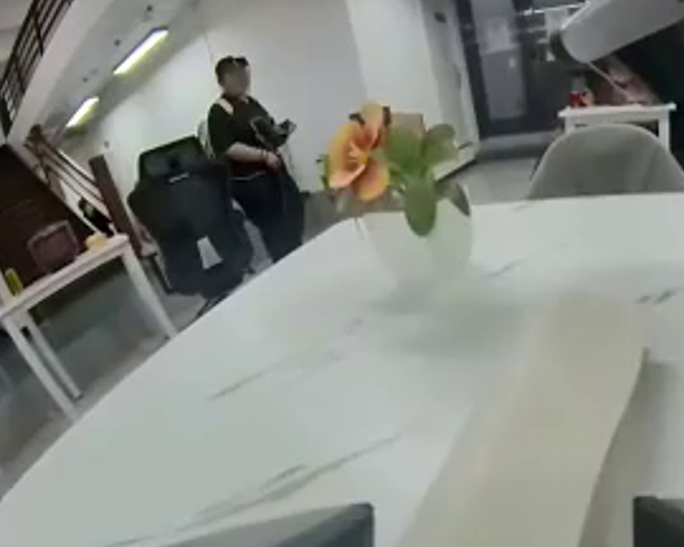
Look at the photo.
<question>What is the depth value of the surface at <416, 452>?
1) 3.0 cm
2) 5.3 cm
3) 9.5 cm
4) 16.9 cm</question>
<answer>4)</answer>
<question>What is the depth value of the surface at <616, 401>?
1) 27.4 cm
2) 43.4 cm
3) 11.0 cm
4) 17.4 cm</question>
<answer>3)</answer>
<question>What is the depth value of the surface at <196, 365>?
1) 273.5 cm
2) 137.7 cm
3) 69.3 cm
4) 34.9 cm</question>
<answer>4)</answer>
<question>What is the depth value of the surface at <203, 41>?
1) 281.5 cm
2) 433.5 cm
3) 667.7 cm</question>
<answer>2)</answer>
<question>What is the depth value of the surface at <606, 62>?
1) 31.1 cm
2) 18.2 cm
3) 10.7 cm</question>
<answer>2)</answer>
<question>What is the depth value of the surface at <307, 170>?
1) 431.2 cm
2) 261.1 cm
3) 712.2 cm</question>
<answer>1)</answer>
